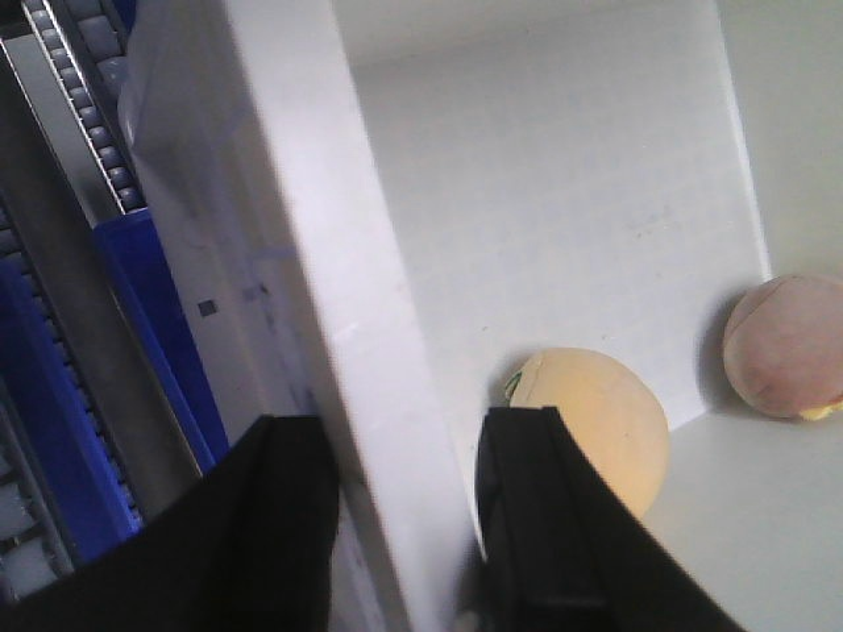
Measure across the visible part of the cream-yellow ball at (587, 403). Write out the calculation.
Physical span ≈ 8.8 cm
Edges: (533, 355), (665, 472)
Span in pixels = √((665 − 533)² + (472 − 355)²) = 176 px
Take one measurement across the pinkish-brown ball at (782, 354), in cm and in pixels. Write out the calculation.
Physical span ≈ 8.7 cm
Edges: (782, 277), (782, 418)
Span in pixels = 418 − 277 = 141 px
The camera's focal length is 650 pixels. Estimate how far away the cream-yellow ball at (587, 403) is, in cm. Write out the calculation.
Distance = focal length × physical span / span in pixels = 650 × 8.8 / 176 = 32.5 cm
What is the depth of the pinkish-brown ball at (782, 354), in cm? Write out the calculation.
Distance = focal length × physical span / span in pixels = 650 × 8.7 / 141 = 40.1 cm
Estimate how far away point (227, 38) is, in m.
0.10
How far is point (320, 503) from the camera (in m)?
0.09
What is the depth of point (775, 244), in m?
0.43
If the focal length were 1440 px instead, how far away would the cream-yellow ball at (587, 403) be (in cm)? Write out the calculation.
Distance = focal length × physical span / span in pixels = 1440 × 8.8 / 176 = 72.0 cm
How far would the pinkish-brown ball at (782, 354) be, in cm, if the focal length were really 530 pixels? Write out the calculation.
Distance = focal length × physical span / span in pixels = 530 × 8.7 / 141 = 32.7 cm
